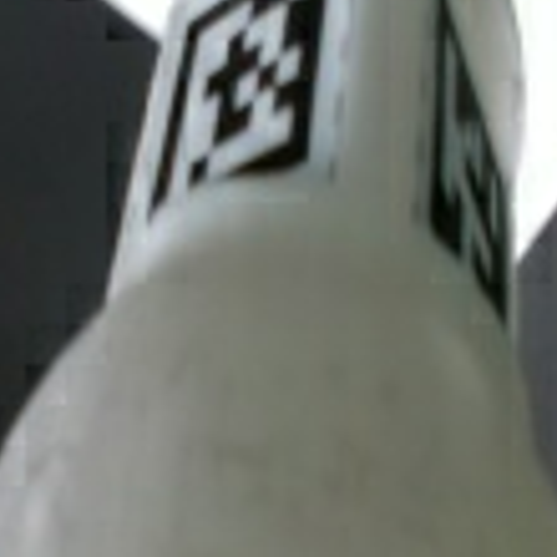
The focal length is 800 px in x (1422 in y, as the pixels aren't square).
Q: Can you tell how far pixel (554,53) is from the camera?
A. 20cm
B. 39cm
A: A. 20cm
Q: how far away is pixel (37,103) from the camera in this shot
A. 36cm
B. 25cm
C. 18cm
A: B. 25cm
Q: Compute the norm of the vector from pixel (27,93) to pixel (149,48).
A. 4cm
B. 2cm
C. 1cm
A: A. 4cm
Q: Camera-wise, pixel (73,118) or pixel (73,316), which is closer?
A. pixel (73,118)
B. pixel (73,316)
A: A. pixel (73,118)
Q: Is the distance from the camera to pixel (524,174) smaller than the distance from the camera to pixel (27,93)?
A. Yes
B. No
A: A. Yes
